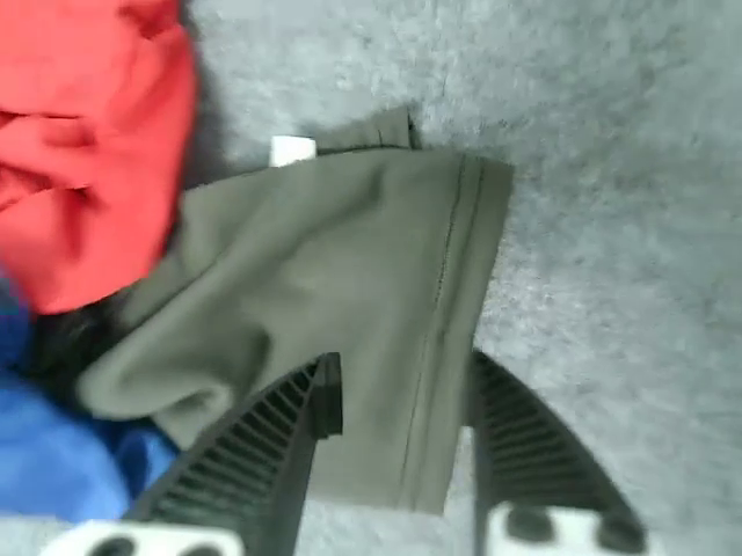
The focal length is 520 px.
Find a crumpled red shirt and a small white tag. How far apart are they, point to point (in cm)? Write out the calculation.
Crumpled red shirt: pixel (94, 127), depth ≈ 18.1 cm
Small white tag: pixel (291, 150), depth ≈ 19.2 cm
Gap in the image plane ≈ 6.6 cm
Depth gap = 19.2 - 18.1 = 1.1 cm
Straight-line distance = sqrt(gap in the image plane^2 + depth gap^2) = sqrt(6.6^2 + 1.1^2) = 6.7 cm
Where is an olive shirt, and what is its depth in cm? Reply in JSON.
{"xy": [335, 266], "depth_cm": 19.5}
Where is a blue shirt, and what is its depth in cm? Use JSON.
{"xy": [48, 465], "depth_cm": 19.6}
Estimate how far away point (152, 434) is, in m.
0.215
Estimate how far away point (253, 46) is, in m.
0.204
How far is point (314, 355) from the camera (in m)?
0.206
